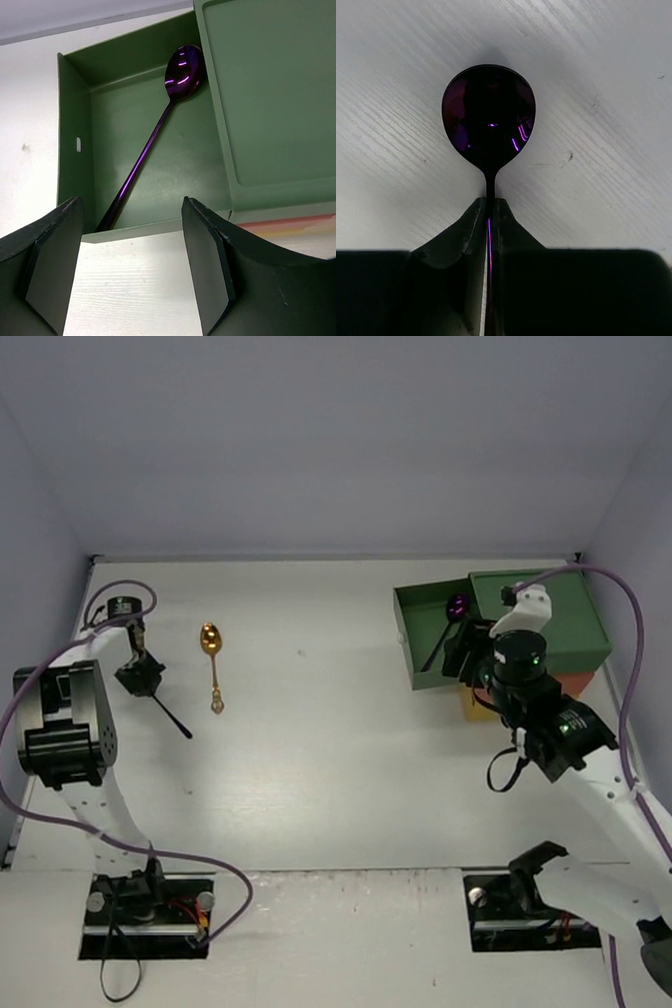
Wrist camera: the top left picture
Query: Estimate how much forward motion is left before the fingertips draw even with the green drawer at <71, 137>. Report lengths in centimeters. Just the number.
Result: 10.8
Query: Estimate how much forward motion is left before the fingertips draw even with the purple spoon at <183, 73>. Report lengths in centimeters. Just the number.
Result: 16.1
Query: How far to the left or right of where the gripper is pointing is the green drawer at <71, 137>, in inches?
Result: left by 2.2
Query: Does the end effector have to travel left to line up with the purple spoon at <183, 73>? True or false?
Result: False
